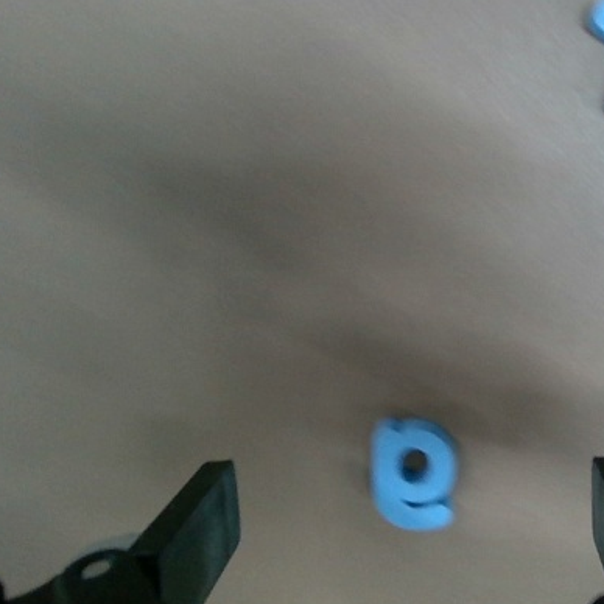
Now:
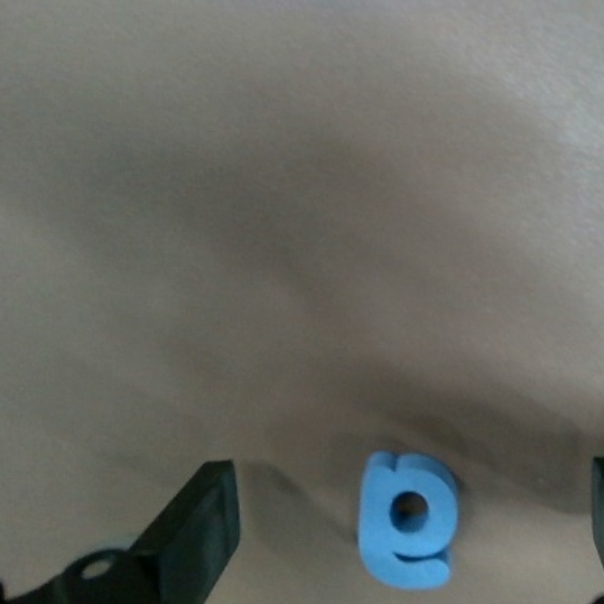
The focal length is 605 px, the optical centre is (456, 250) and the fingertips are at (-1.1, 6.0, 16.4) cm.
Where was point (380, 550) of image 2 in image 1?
[390, 497]
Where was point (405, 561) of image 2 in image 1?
[412, 506]
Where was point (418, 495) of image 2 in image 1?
[422, 452]
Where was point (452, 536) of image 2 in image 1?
[452, 486]
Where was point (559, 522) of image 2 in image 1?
[543, 473]
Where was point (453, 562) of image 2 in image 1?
[454, 507]
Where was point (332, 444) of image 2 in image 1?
[345, 406]
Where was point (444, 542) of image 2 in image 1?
[445, 491]
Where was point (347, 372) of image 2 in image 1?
[356, 351]
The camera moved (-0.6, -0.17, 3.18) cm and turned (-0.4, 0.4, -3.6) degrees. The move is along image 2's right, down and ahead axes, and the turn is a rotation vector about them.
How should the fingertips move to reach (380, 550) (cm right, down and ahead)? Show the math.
Same point in image 1: (390, 497)
Lens distortion: small
With the camera's turn undone = (390, 497) rotated by (0.4, -0.4, 3.6) degrees = (371, 488)
Disparity in y = 488 - 550 = -62 px
Pixels from centre = 488 - 250 = 238 px
Depth = (focal length * move down - pixels from centre * move ahead) / disparity = (605 * (-0.17) - 238 * 3.18) / (-62) = (-102.85 - 756.84) / (-62) = -859.69 / (-62) = 13.9 cm
Right of the camera = (x - centre x) * depth / focal length = (380 - 456) * 13.9 / 605 = -1.7 cm
Down from the camera = (y - centre y) * depth / focal length = (550 - 250) * 13.9 / 605 = 6.9 cm
From the fingertips = (right, down, depth) - fingertips = (-1.7, 6.9, 13.9) - (-1.1, 6.0, 16.4) = (-0.6, 0.9, -2.5) cm
Is that point where the fingertips would close? maybe
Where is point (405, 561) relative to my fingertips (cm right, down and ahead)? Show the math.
Same point in image 1: (412, 506)
Lens distortion: small
With the camera's turn undone = (412, 506) rotated by (0.4, -0.4, 3.6) degrees = (392, 498)
Disparity in y = 498 - 561 = -63 px
Pixels from centre = 498 - 250 = 248 px
Depth = (focal length * move down - pixels from centre * move ahead) / disparity = (605 * (-0.17) - 248 * 3.18) / (-63) = (-102.85 - 788.64) / (-63) = -891.49 / (-63) = 14.2 cm
Right of the camera = (x - centre x) * depth / focal length = (405 - 456) * 14.2 / 605 = -1.2 cm
Down from the camera = (y - centre y) * depth / focal length = (561 - 250) * 14.2 / 605 = 7.3 cm
From the fingertips = (right, down, depth) - fingertips = (-1.2, 7.3, 14.2) - (-1.1, 6.0, 16.4) = (-0.1, 1.3, -2.2) cm
Is that point where the fingertips would close? maybe
